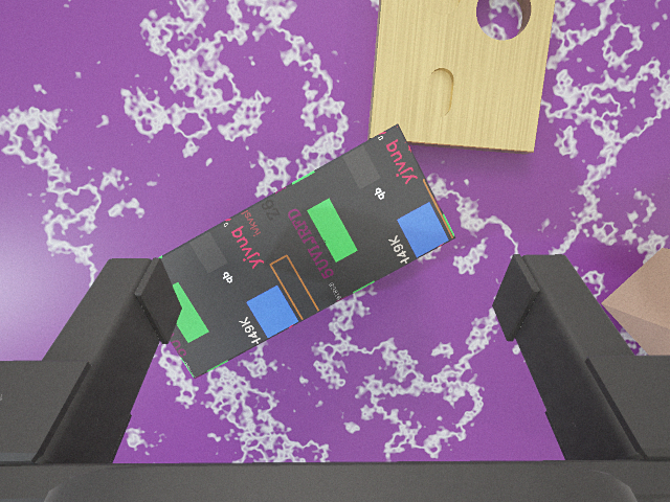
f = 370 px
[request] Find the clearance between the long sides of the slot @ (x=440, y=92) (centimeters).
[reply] 1.4
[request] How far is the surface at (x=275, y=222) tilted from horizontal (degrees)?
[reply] 0
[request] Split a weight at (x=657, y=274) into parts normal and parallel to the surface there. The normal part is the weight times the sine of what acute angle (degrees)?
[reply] 0
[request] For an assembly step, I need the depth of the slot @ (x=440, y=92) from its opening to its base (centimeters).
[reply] 0.4
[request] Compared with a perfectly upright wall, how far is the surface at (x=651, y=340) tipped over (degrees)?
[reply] 0
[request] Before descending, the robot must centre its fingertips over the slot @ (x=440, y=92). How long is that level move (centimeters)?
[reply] 10.4
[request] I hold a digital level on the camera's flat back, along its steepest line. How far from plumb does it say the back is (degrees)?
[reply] 82
